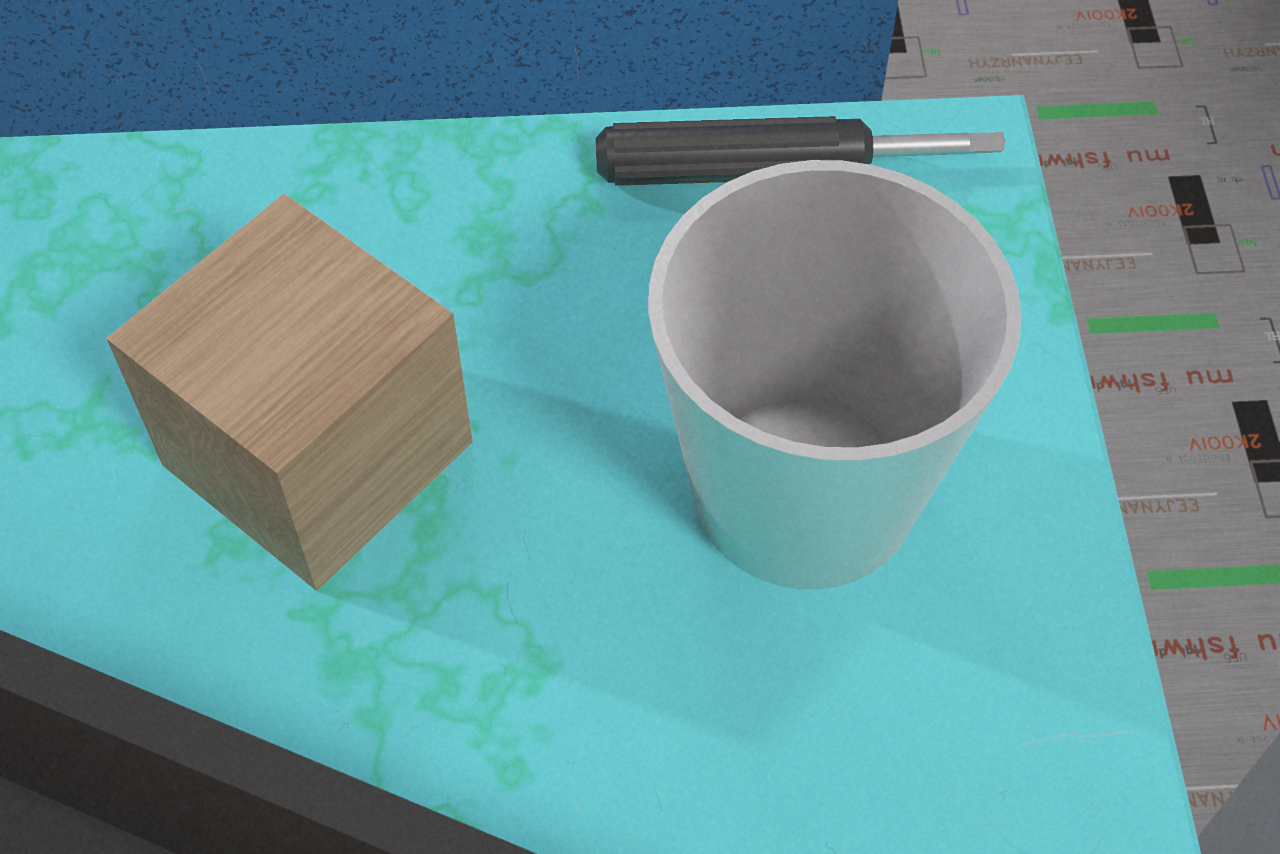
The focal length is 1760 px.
width across the cup (cm):
8
the block - width (cm):
8
Euclidean the block at (x=298, y=387)–the cup at (x=826, y=360) (cm):
13
the screwdriver depth from viewpoint (cm):
49
the cup camera distance (cm):
44
